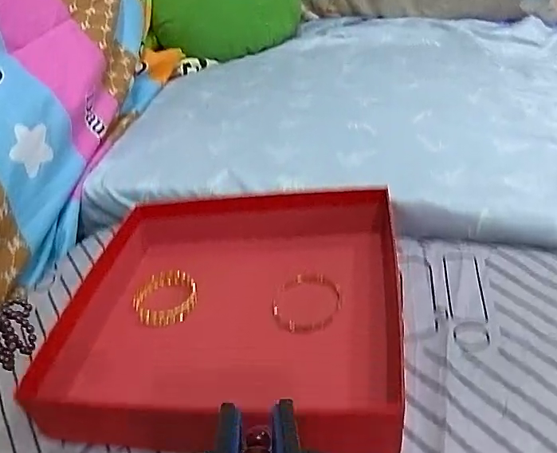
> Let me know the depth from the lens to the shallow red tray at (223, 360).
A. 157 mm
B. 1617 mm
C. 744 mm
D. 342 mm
D
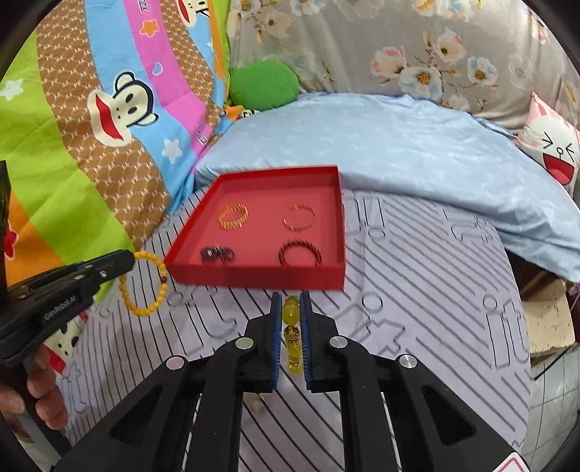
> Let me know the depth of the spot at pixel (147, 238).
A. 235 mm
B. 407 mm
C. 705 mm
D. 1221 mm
B
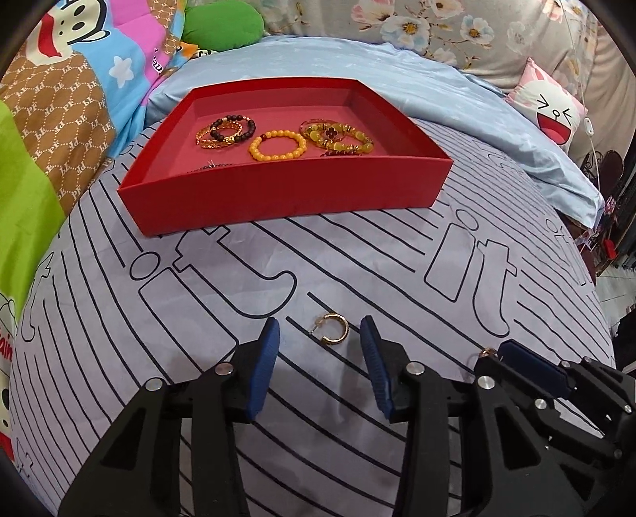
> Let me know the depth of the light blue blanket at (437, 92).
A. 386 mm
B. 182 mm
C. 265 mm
A
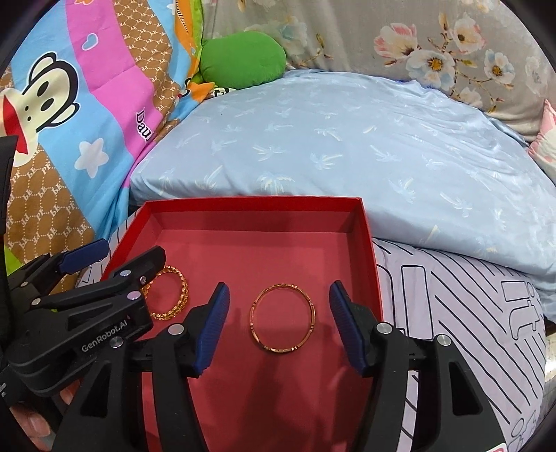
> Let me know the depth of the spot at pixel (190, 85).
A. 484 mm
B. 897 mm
A
